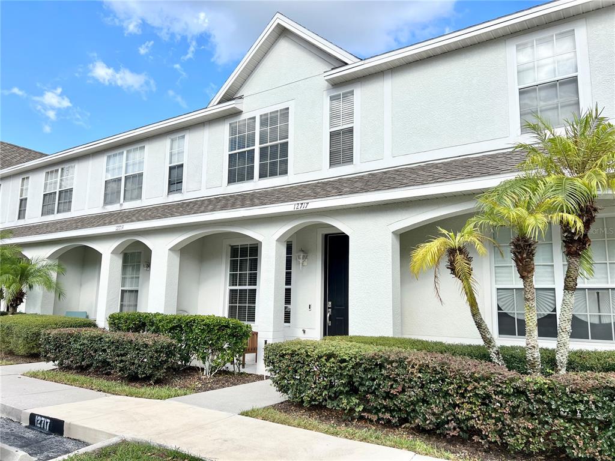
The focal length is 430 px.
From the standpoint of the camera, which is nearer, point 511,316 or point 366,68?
point 511,316

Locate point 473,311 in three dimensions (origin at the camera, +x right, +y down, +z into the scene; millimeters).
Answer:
(2234, 1086, 5801)

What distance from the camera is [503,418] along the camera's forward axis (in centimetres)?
459

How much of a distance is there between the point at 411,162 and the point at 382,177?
2.47ft

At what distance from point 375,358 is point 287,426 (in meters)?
1.44

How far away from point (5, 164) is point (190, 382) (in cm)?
1712

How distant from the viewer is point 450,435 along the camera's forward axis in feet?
16.3

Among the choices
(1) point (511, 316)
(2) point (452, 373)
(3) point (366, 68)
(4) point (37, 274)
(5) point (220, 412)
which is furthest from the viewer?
(4) point (37, 274)

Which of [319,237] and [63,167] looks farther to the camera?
[63,167]

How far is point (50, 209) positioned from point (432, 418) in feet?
55.1

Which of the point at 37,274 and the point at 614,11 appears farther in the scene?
the point at 37,274

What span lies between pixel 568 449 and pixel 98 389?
746 cm

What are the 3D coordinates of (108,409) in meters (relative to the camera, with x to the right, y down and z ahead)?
(-2.99, 2.70, 6.48)

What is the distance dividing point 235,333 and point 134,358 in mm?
1970

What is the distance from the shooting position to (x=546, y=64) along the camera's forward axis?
7.96 m

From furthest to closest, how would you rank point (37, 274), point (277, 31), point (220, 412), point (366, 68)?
point (37, 274) → point (277, 31) → point (366, 68) → point (220, 412)

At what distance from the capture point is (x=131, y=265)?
590 inches

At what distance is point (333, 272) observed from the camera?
35.9ft

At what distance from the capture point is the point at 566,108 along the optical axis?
7684 millimetres

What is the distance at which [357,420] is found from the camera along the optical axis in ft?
19.0

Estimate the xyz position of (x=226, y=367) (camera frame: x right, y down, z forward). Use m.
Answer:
(-1.85, 3.11, 9.80)

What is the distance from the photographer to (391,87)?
9.59 meters

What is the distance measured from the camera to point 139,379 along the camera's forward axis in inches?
337
